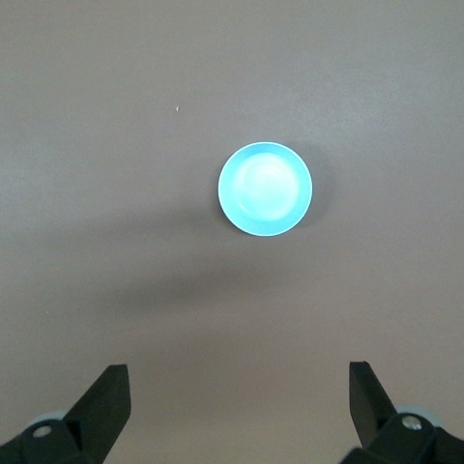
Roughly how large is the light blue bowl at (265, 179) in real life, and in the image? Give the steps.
Actual span: about 12.2 cm
Edge pixels: (265, 142), (265, 235)
Span in the image = 235 - 142 = 93 px
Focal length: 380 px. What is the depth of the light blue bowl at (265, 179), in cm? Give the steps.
Distance = focal length * actual span / span in the image = 380 * 12.2 / 93 = 49.8 cm
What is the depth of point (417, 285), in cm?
54.2
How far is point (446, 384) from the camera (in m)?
0.570
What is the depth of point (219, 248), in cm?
53.8
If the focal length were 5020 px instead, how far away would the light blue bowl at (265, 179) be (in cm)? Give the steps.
Distance = focal length * actual span / span in the image = 5020 * 12.2 / 93 = 658.5 cm
